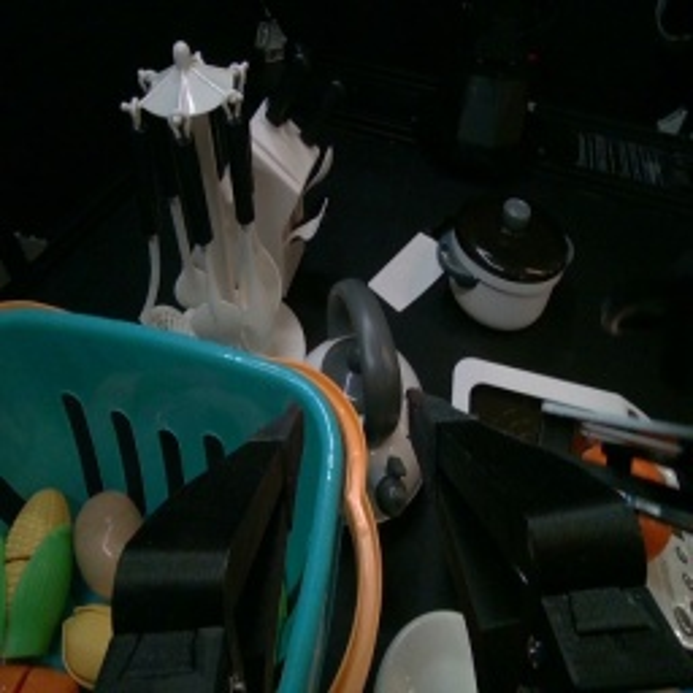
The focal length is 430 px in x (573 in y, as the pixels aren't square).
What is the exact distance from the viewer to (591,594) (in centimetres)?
7.1

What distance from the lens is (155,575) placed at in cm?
7.0

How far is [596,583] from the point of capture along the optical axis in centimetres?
7.2

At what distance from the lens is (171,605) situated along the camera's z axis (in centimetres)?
6.9

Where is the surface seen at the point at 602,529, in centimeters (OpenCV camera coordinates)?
(4.4, 2.3, 7.2)

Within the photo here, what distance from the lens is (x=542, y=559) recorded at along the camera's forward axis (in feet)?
0.233

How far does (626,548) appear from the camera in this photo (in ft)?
0.235

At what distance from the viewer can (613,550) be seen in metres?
0.072

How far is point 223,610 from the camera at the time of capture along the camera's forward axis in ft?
0.226
